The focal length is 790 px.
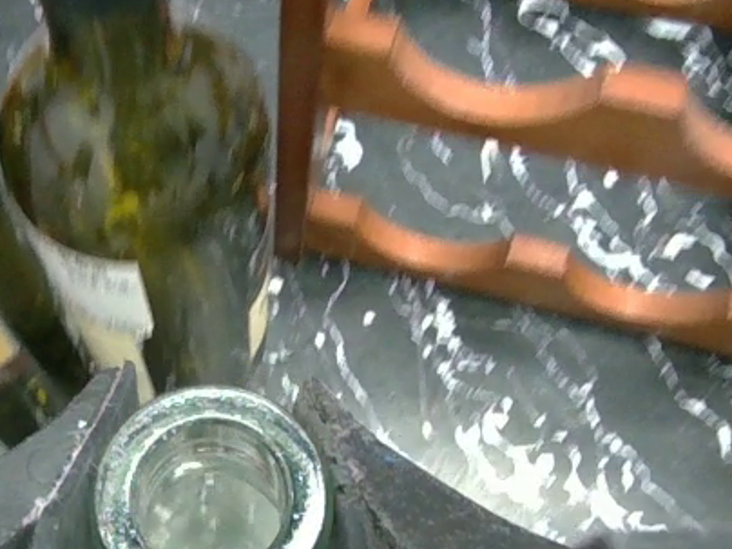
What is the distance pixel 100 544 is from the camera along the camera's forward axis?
0.305ft

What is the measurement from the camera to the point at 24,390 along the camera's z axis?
0.303 meters

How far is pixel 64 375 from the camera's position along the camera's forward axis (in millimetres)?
337

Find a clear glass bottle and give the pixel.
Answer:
(211,500)

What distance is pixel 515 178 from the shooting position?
0.441m

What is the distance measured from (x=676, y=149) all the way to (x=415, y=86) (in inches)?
3.51

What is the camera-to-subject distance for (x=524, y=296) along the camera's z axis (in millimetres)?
388

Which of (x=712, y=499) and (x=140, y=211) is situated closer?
(x=140, y=211)

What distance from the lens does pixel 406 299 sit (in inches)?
15.69

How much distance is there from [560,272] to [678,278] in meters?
0.088

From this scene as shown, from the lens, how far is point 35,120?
180mm

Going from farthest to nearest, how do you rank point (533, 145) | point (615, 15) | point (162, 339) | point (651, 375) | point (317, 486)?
point (615, 15), point (651, 375), point (533, 145), point (162, 339), point (317, 486)

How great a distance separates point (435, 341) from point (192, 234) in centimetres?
20.8

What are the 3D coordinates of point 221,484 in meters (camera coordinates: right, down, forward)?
(-0.020, 0.029, 0.106)

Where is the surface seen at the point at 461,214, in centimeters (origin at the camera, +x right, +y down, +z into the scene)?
(4.8, -3.1, 42.6)

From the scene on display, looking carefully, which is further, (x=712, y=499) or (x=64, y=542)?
(x=712, y=499)

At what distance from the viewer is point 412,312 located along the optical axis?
0.396 meters

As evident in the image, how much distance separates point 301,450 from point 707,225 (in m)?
0.385
